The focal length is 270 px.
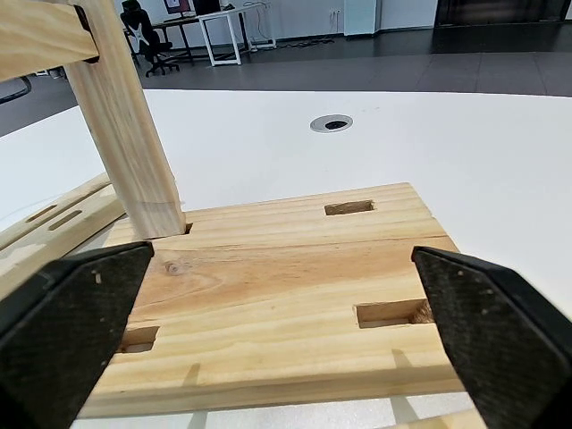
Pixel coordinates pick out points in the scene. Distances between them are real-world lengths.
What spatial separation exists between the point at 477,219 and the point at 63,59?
0.275 meters

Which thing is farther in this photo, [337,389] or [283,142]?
[283,142]

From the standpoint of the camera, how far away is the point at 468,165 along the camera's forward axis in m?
0.264

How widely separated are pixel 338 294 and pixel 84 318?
112mm

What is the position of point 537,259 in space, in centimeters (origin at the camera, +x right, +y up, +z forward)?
(16.1, -1.8, 17.2)

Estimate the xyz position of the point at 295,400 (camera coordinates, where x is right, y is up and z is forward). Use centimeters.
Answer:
(0.5, -8.1, 12.9)

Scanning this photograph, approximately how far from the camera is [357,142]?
33.2 centimetres

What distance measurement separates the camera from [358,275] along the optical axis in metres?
0.153

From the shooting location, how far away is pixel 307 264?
165 mm

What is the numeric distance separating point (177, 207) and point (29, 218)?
0.608 ft

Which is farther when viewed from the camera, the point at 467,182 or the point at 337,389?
the point at 467,182

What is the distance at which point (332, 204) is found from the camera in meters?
0.207

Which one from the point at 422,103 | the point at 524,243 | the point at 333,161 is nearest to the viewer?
the point at 524,243

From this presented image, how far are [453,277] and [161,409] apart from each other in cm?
14.3

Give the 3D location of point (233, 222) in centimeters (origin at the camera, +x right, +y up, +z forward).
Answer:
(-3.9, 0.7, 20.6)

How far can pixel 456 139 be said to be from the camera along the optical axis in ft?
0.995

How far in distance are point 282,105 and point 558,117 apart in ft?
1.199

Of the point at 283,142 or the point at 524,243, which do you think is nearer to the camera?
the point at 524,243

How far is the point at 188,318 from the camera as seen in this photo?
0.485 ft

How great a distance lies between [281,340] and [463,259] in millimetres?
88

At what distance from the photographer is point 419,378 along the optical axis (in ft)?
0.396

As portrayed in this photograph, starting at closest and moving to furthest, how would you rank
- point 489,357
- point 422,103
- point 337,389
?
point 489,357
point 337,389
point 422,103

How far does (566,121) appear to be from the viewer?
297mm
